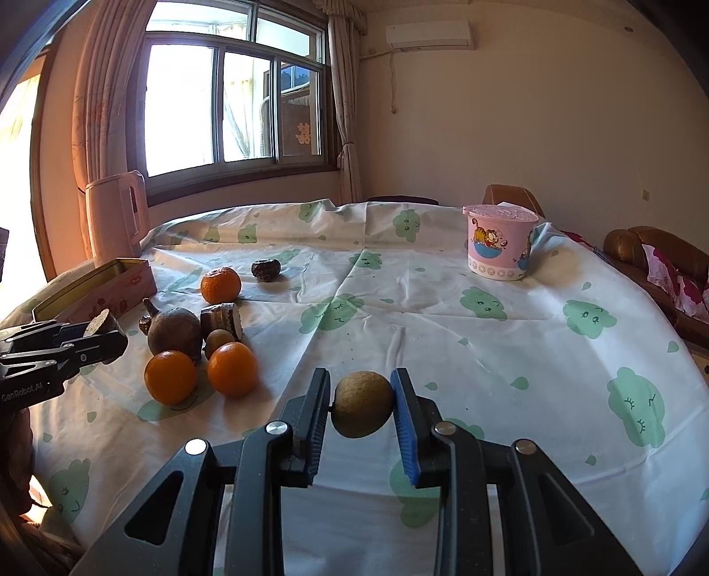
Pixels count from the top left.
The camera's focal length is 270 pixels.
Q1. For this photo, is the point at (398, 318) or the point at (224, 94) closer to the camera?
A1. Going with the point at (398, 318).

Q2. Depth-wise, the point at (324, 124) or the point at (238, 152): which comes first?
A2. The point at (238, 152) is nearer the lens.

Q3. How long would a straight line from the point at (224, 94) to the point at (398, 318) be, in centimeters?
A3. Approximately 185 centimetres.

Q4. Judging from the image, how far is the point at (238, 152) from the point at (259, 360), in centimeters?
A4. 182 centimetres or so.

